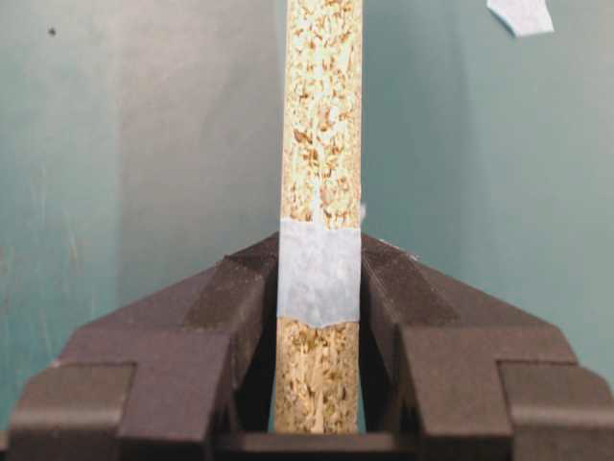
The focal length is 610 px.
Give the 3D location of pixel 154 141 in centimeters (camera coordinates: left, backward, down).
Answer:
(4.7, -20.4, -2.9)

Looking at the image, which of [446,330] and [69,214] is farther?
[69,214]

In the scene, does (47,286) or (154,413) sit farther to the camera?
(47,286)

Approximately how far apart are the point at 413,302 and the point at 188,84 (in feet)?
0.474

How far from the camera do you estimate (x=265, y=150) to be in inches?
7.95

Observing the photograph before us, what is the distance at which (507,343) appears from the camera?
0.077 m

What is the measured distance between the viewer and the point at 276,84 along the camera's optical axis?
20.9cm

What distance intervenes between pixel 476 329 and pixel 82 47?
0.184 metres

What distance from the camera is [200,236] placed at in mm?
191

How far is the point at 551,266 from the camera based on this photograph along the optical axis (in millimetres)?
199

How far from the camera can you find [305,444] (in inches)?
2.75

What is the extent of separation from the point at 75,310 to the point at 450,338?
5.40 inches

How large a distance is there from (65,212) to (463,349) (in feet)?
0.500

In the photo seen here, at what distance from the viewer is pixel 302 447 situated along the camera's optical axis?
70mm

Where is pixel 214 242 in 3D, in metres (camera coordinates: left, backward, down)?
(0.025, -0.191, 0.005)

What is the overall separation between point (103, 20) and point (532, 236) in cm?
16.7

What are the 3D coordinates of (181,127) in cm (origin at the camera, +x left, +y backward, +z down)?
(3.8, -20.7, -3.4)

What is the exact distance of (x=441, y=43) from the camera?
0.721 feet

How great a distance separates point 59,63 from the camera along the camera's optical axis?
212 millimetres

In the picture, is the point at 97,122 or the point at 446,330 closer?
the point at 446,330
